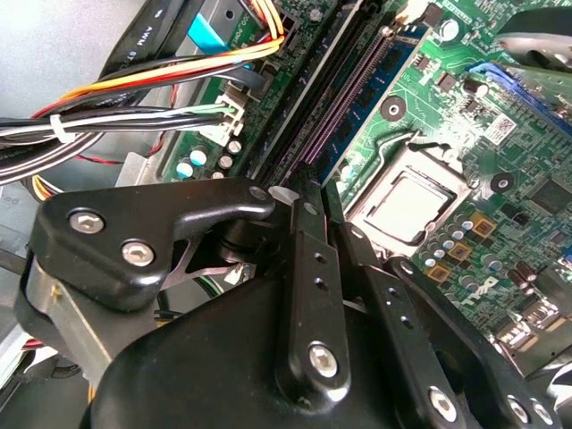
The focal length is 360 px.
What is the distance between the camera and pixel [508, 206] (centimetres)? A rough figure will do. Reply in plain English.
Seen from the camera, pixel [508, 206] lies at a depth of 19 cm.
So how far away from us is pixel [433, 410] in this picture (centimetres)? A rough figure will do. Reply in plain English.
Pixel [433, 410] lies at roughly 6 cm from the camera.
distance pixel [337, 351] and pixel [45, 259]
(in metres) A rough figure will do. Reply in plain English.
Pixel [337, 351] and pixel [45, 259] are 0.06 m apart.
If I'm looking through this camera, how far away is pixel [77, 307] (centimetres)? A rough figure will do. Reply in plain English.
The camera sees pixel [77, 307] at a depth of 7 cm.
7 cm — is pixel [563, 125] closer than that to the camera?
no
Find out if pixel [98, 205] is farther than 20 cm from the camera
no
